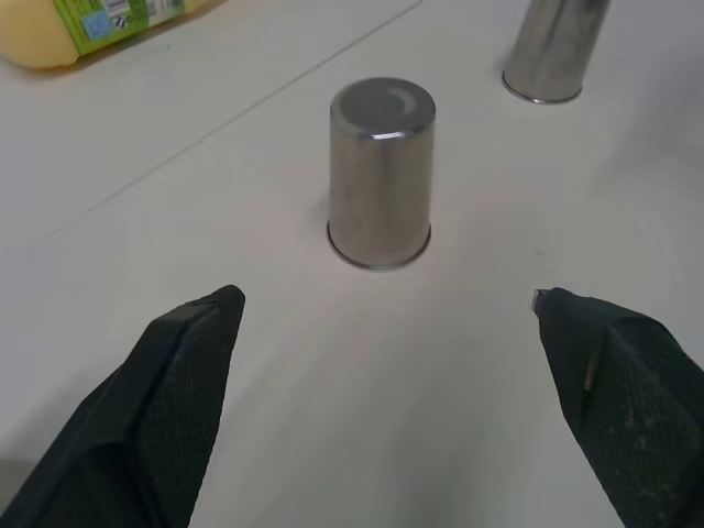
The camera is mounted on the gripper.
**Question:** Which is the far one, the point at x=384, y=197 or the point at x=188, y=376?
(A) the point at x=188, y=376
(B) the point at x=384, y=197
**Answer:** (B)

**Question:** Need to know the nearer one: the point at x=153, y=174 or the point at x=616, y=392.
(A) the point at x=616, y=392
(B) the point at x=153, y=174
**Answer:** (A)

**Question:** camera to the point at x=366, y=325 distance pls
(A) 8 inches
(B) 28 inches
(C) 52 inches
(D) 15 inches
**Answer:** (A)

**Question:** need distance the point at x=384, y=197 to the point at x=307, y=359
(A) 2 inches
(B) 3 inches
**Answer:** (B)

**Question:** The point at x=307, y=359 is how far from the camera?
(A) 11 inches
(B) 8 inches
(C) 16 inches
(D) 5 inches
**Answer:** (B)

**Question:** Not the pixel distance, the real one: how far is the point at x=153, y=174 from the point at x=188, y=376?
(A) 9 inches
(B) 6 inches
(C) 4 inches
(D) 14 inches
**Answer:** (A)

**Question:** How far does the camera sit from the point at x=353, y=310?
(A) 14 inches
(B) 8 inches
(C) 5 inches
(D) 22 inches
**Answer:** (B)

